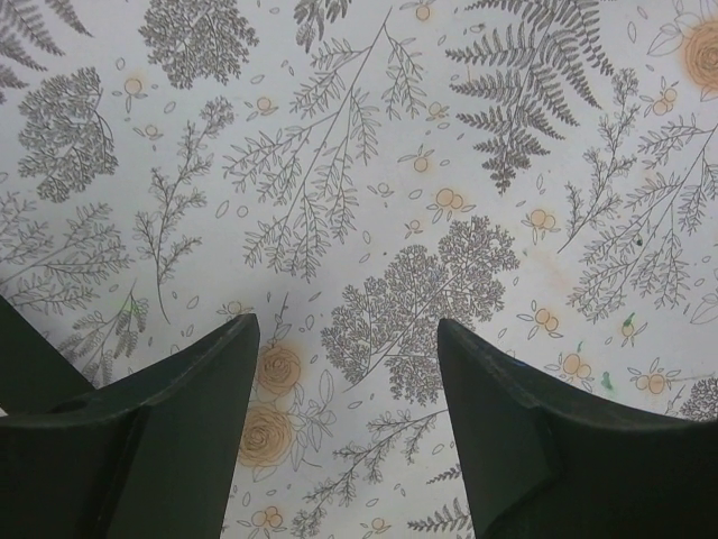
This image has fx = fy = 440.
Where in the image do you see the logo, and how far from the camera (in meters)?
Not found
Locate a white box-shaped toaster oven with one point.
Not visible
